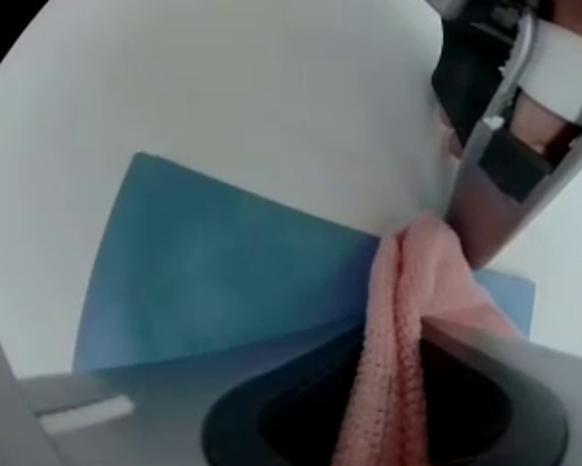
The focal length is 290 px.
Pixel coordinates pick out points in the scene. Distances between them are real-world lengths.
**Question:** Distance of the point at (459, 112) relative to the point at (307, 120)?
**Answer:** Roughly 7.1 cm

**Question:** Are the camera and the point at (290, 310) more than 20 cm apart? Return a boolean.
**Answer:** False

**Question:** In this picture, how far from the camera is the point at (282, 112)?
**Answer:** Roughly 11.5 cm

**Question:** Distance from camera: which is greater, the point at (407, 264) or the point at (397, 172)?
**Answer:** The point at (397, 172)

**Question:** Find the depth of the point at (307, 120).
**Answer:** Roughly 11.7 cm

